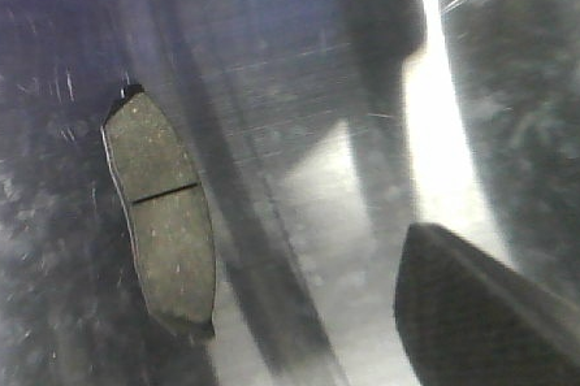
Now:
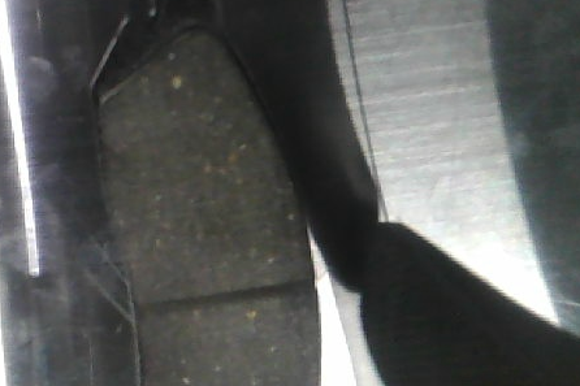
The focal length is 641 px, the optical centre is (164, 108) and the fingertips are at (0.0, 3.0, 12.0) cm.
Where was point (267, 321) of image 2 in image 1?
[183, 201]
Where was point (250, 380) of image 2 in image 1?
[181, 229]
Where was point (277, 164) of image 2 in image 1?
[177, 133]
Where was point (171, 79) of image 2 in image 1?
[132, 109]
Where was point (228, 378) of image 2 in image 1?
[171, 230]
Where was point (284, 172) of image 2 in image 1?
[180, 136]
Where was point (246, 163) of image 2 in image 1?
[164, 137]
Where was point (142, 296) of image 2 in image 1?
[130, 197]
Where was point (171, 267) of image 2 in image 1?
[141, 182]
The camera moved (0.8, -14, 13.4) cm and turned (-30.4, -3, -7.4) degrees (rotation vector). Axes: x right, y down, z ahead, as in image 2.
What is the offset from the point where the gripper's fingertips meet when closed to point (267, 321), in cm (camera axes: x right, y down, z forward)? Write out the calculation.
Same point in image 1: (183, 201)
Lens distortion: small
Corrected for the turn = (183, 201) rotated by (30.4, 3, 7.4) degrees = (230, -148)
Parallax in y = -148 - 321 = -469 px
Pixels from centre = -148 - 108 = -256 px
Depth = (focal length * move down - pixels from centre * move ahead) / parallax = (641 * (-14) - (-256) * 13.4) / (-469) = (-8974 - (-3430.4)) / (-469) = -5543.6 / (-469) = 11.8 cm
Right of the camera = (x - centre x) * depth / focal length = (267 - 164) * 11.8 / 641 = 1.9 cm
Down from the camera = (y - centre y) * depth / focal length = (321 - 108) * 11.8 / 641 = 3.9 cm
From the fingertips = (right, down, depth) - fingertips = (1.9, 3.9, 11.8) - (0.0, 3.0, 12.0) = (1.9, 0.9, -0.2) cm
Would the fingertips close on that exact spot? yes
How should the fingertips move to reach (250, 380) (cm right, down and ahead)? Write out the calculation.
Same point in image 1: (181, 229)
Lens distortion: small
Corrected for the turn = (181, 229) rotated by (30.4, 3, 7.4) degrees = (224, -117)
Parallax in y = -117 - 380 = -497 px
Pixels from centre = -117 - 108 = -225 px
Depth = (focal length * move down - pixels from centre * move ahead) / parallax = (641 * (-14) - (-225) * 13.4) / (-497) = (-8974 - (-3015)) / (-497) = -5959 / (-497) = 12.0 cm
Right of the camera = (x - centre x) * depth / focal length = (250 - 164) * 12.0 / 641 = 1.6 cm
Down from the camera = (y - centre y) * depth / focal length = (380 - 108) * 12.0 / 641 = 5.1 cm
From the fingertips = (right, down, depth) - fingertips = (1.6, 5.1, 12.0) - (0.0, 3.0, 12.0) = (1.6, 2.1, 0.0) cm
Would the fingertips close on that exact spot? no
